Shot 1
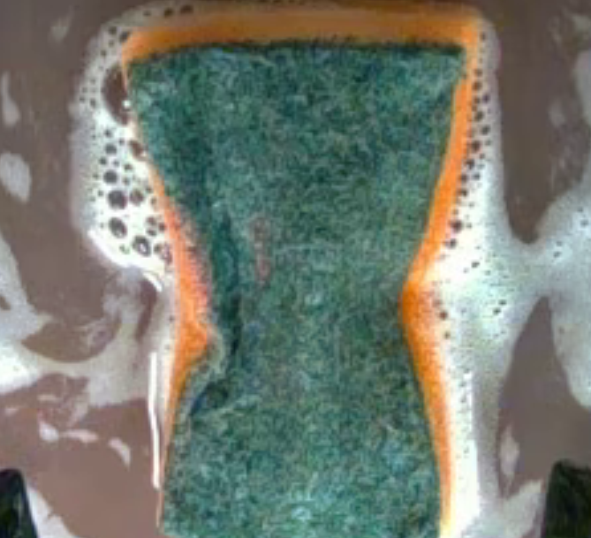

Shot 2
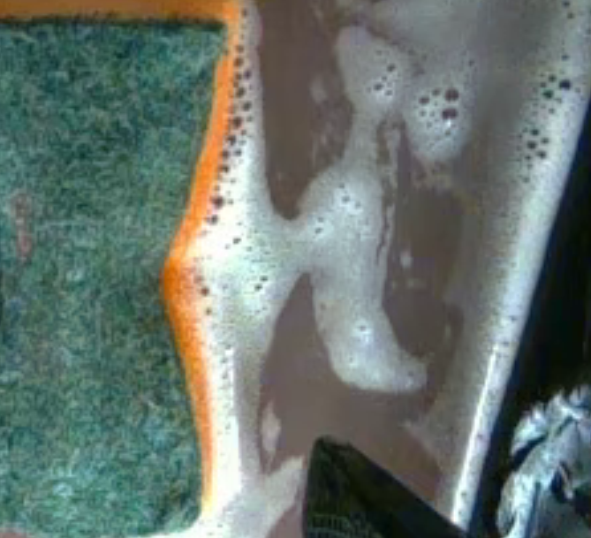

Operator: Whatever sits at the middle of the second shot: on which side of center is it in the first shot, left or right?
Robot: right
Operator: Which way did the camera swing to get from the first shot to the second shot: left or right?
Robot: right
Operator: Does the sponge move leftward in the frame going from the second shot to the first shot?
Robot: no
